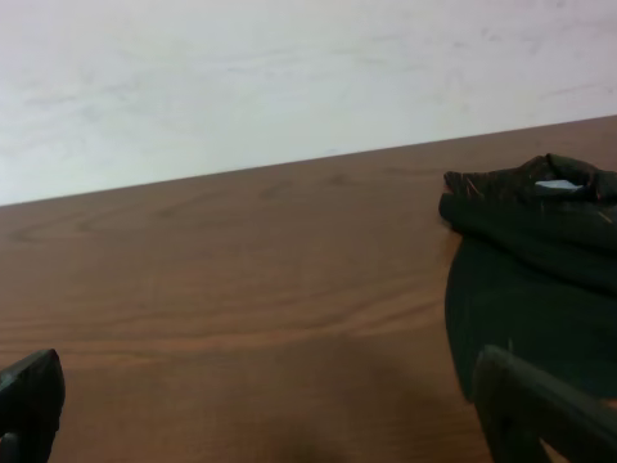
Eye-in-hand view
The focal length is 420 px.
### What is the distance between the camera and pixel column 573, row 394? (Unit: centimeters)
7.5cm

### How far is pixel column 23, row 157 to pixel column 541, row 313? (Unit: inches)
25.1in

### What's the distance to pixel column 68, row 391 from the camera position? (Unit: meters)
0.293m

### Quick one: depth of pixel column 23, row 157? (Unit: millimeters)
550mm

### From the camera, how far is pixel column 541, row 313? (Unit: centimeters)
31.4cm

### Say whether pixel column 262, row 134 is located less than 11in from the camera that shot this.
no

